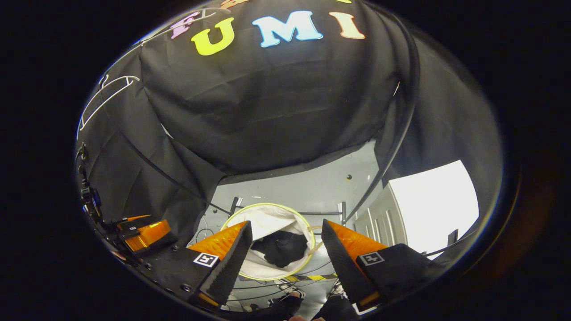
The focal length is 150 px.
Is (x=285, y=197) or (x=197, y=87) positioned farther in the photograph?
(x=285, y=197)

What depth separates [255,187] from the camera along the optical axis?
1201 millimetres

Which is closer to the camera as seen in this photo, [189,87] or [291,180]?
[189,87]

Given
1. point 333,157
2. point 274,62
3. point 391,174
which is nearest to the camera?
point 274,62

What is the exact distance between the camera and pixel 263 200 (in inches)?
43.30

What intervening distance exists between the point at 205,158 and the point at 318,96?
97.5 centimetres

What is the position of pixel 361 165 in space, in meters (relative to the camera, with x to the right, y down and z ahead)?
(0.609, 0.018, 1.046)

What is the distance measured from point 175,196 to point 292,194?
3.348 ft

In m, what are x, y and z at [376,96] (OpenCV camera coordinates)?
(0.606, -0.513, 0.720)

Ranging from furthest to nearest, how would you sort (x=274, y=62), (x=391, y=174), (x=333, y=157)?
1. (x=333, y=157)
2. (x=391, y=174)
3. (x=274, y=62)

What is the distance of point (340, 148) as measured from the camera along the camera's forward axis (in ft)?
3.619

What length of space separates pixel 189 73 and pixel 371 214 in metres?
1.252

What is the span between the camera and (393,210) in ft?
1.039

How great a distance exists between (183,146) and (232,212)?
73.1cm

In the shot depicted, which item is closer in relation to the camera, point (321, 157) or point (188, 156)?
point (188, 156)

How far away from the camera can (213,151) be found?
3.229ft

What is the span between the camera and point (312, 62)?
560 millimetres

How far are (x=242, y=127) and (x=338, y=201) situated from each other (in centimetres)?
86.7

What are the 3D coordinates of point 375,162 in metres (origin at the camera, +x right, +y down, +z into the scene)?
(0.733, -0.007, 1.015)

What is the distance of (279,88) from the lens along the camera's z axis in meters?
0.680

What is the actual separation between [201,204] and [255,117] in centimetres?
106.1

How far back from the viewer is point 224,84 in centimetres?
61.9

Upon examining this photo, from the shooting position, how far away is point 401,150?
768 mm
